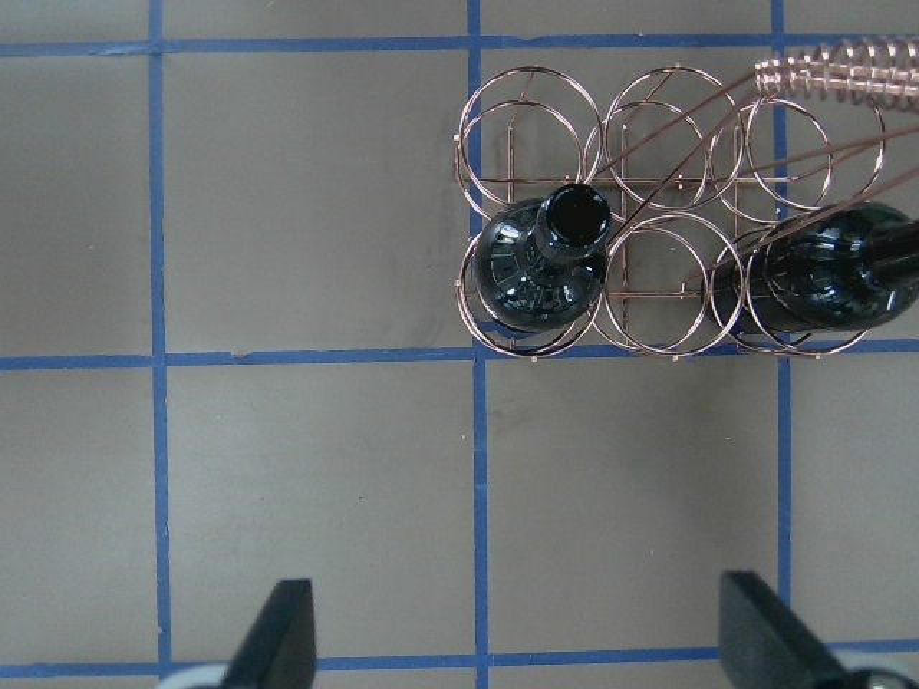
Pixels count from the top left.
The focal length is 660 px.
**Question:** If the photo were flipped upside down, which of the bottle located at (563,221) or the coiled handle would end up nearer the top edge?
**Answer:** the bottle

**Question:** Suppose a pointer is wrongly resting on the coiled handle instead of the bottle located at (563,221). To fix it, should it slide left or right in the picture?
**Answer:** left

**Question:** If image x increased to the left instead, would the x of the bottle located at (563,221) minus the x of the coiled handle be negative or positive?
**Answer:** positive

